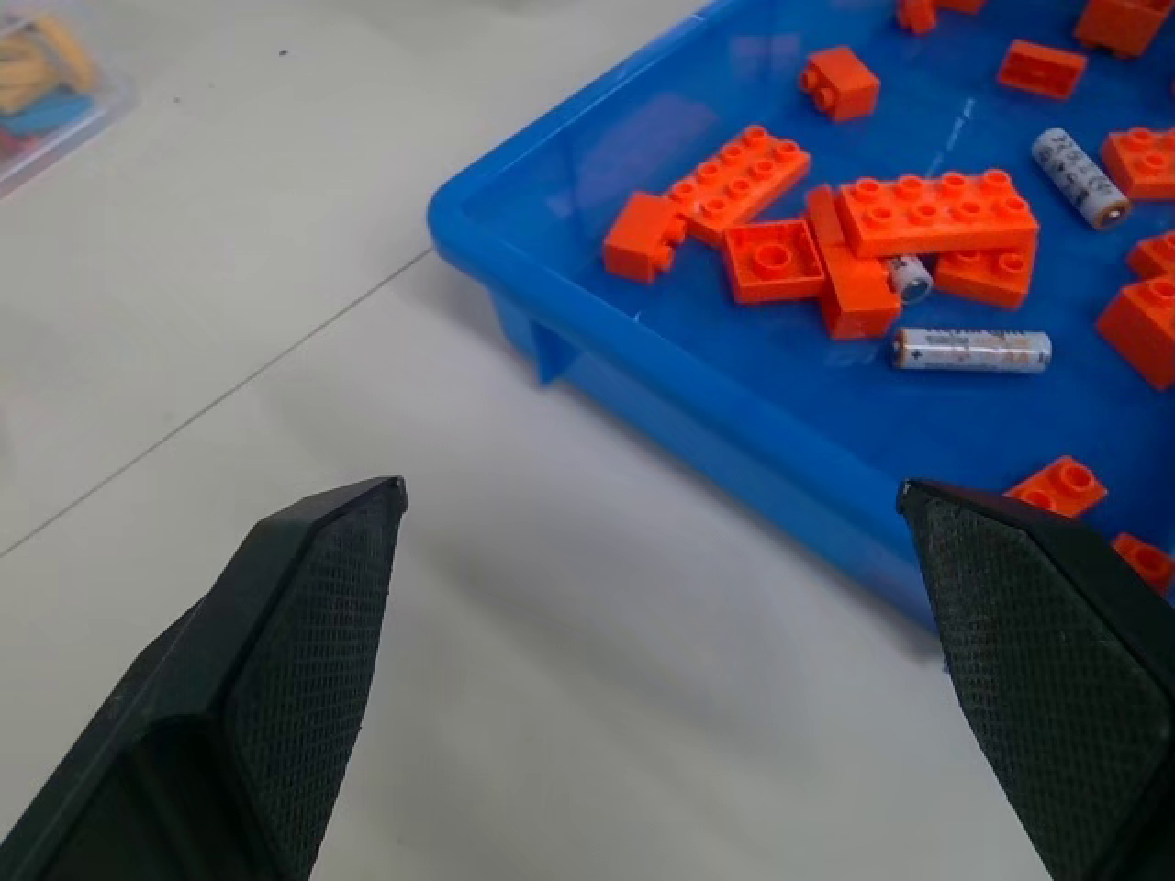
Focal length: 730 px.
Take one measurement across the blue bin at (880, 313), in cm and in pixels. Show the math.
Actual size ~ 20.5 cm
Edges: (498, 313), (1098, 313)
Size in the image = 1098 - 498 = 600 px
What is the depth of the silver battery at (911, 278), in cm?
25.4
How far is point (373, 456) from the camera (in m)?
0.241
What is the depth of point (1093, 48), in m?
0.324
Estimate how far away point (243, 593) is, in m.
0.066
